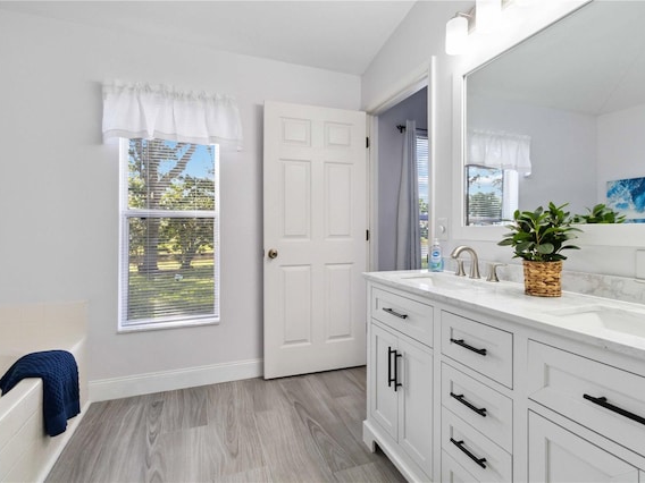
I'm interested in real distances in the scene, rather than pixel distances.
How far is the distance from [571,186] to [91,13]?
2.85 m

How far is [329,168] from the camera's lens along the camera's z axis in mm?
2689

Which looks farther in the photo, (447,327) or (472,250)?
(472,250)

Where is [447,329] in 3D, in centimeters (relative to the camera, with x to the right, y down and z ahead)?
(45, 32, 120)

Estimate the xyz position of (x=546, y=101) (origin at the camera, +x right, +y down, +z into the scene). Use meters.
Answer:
(0.94, -0.59, 1.39)

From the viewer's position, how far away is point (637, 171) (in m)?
1.09

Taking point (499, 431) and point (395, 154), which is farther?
point (395, 154)

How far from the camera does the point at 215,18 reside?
2.22 meters

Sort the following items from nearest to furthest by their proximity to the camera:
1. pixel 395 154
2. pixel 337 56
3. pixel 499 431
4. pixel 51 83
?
pixel 499 431, pixel 51 83, pixel 337 56, pixel 395 154

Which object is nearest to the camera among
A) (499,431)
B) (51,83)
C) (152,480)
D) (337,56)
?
(499,431)

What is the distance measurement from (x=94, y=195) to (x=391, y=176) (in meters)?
2.41

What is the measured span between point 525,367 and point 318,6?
2.34 meters

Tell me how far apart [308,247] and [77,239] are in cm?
155

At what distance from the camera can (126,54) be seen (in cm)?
231

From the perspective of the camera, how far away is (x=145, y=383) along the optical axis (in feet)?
7.74

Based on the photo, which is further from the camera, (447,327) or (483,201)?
(483,201)

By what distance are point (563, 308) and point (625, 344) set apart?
0.37 m

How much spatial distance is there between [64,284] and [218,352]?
1.11 meters

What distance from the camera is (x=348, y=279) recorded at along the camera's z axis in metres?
2.76

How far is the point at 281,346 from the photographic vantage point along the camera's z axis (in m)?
2.58

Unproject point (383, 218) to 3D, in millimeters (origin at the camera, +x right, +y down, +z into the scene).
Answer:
(595, -227, 3245)

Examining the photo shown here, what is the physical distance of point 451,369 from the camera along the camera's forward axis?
3.87 ft

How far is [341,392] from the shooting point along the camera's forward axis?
2340mm
